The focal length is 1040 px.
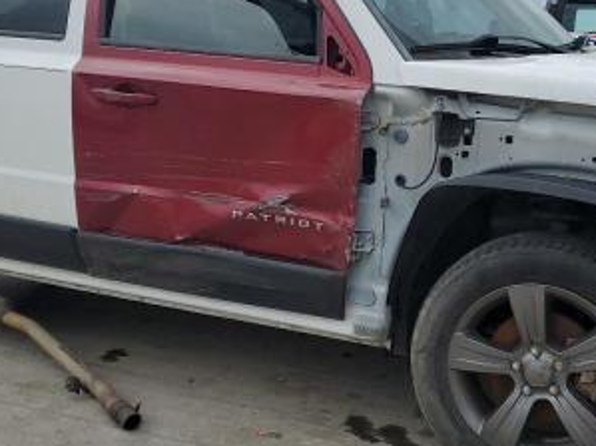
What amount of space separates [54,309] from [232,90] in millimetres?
2171

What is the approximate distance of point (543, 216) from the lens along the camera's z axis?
3418 mm

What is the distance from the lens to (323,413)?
4055mm

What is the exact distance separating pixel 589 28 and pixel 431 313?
1004 centimetres

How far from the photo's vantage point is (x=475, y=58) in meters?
3.66

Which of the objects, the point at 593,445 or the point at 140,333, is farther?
the point at 140,333

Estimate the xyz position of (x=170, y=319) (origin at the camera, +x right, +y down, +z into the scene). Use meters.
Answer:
(-0.64, 0.48, 5.25)

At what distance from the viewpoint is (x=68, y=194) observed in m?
4.21

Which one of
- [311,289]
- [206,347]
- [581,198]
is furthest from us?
[206,347]

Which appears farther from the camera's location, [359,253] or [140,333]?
[140,333]

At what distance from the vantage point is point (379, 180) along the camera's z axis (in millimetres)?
3565

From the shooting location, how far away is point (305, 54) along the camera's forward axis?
366 centimetres

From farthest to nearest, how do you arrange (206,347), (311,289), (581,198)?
(206,347), (311,289), (581,198)

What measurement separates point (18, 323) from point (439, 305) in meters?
2.18

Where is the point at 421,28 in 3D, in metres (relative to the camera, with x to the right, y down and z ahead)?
(0.45, -0.70, 3.72)

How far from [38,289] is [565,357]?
3371 mm

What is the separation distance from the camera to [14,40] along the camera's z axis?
4358 millimetres

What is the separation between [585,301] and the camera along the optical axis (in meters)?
3.18

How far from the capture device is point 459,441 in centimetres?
343

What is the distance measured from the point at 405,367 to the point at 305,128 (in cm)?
148

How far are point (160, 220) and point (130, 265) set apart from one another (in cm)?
27

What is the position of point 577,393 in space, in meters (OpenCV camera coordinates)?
(0.89, 0.55, 3.28)
